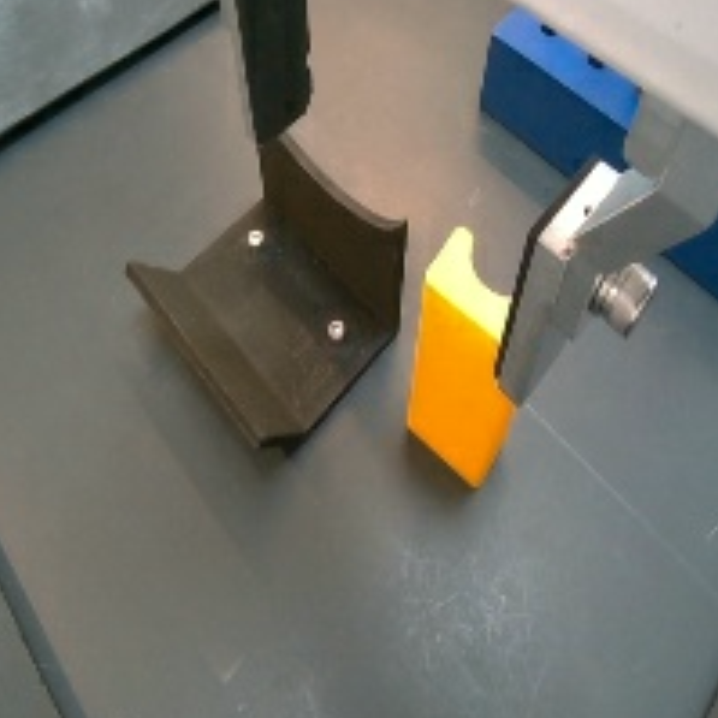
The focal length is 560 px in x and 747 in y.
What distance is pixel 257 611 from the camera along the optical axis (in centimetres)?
27.8

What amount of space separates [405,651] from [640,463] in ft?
0.497

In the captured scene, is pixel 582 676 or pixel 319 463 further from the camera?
pixel 319 463

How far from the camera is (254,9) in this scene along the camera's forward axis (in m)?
0.134

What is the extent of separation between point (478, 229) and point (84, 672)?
0.296m

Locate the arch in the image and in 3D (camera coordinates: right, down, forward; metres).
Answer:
(456, 355), at (0.043, -0.001, 0.248)

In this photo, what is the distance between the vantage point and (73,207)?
0.387m

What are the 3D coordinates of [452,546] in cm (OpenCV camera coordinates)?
(4.8, 7.2, 29.2)

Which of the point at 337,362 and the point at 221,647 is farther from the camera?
the point at 337,362

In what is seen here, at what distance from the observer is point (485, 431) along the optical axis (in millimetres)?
265

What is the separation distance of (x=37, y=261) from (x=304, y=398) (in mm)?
198

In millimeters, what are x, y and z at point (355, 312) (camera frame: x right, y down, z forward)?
(-2, -22, 342)

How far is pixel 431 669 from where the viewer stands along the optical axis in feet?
0.880

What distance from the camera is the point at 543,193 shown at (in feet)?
1.285

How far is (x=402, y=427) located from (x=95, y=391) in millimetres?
179

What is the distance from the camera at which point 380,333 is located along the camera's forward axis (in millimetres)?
337

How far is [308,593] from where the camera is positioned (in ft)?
0.926

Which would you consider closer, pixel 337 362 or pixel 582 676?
pixel 582 676
